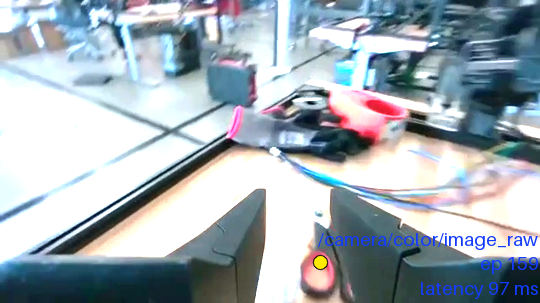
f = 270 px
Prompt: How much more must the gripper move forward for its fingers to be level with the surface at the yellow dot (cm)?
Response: Approximately 13.2 cm.

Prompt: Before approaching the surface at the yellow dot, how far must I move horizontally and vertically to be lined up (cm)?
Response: Go 4.0 cm right and 14.8 cm down.

